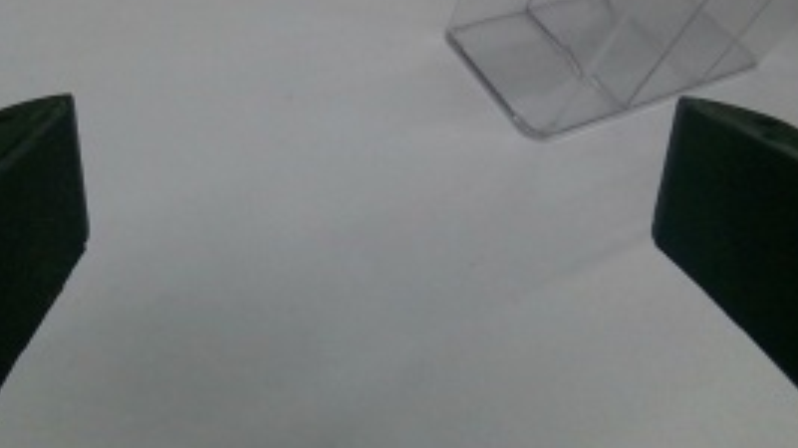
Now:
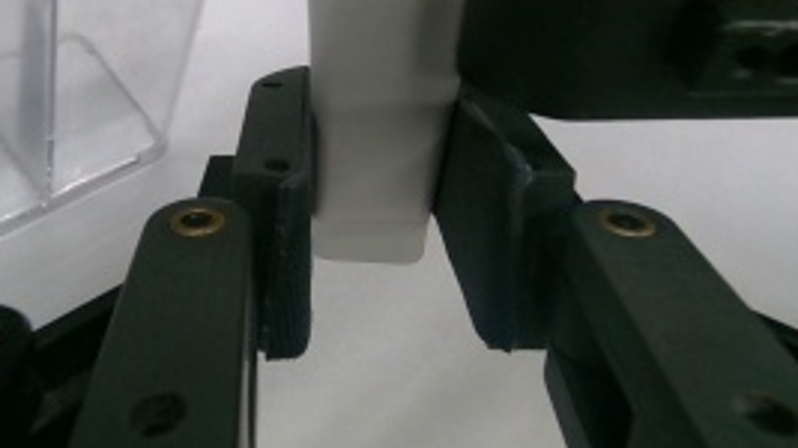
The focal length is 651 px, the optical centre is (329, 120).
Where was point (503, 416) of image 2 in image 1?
out of view
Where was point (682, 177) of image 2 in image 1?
out of view
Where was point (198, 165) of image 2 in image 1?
[778, 81]
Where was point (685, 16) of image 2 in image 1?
out of view
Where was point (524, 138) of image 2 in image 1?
out of view
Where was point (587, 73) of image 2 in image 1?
out of view
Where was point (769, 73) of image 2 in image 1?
out of view
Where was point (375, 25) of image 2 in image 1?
out of view
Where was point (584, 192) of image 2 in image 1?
out of view
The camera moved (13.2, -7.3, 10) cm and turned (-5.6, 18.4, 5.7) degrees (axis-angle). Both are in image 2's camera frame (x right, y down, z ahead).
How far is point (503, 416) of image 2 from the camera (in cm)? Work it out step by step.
In image 1: out of view, so can't triangulate
Estimated depth ≈ 19.1 cm
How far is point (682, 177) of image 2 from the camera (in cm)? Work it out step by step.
In image 1: out of view, so can't triangulate
Estimated depth ≈ 29.0 cm
